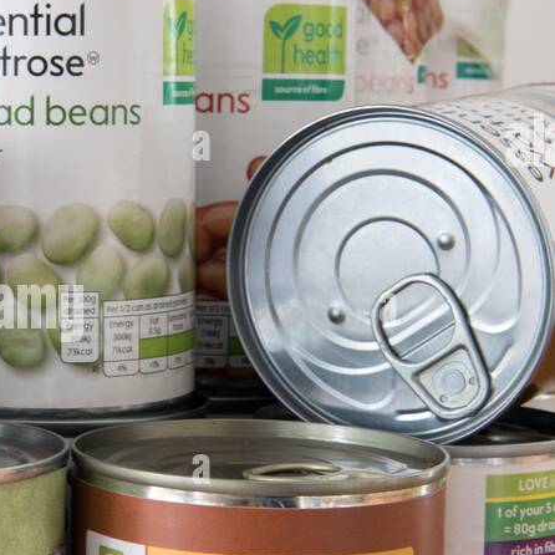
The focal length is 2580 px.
**Question:** What is the depth value of the metal can lid @ (x=256, y=461)?
**Answer:** ~0.538 meters

**Question:** What is the depth value of pixel (x=64, y=497)?
**Answer:** ~0.517 meters

**Question:** What is the depth value of pixel (x=340, y=540)?
**Answer:** ~0.493 meters

**Question:** What is the depth value of pixel (x=263, y=315)?
**Answer:** ~0.578 meters

**Question:** What is the depth value of pixel (x=269, y=55)?
**Answer:** ~0.602 meters

**Question:** How far is the metal can lid @ (x=256, y=461) located from pixel (x=263, y=315)?
**Answer:** ~0.051 meters

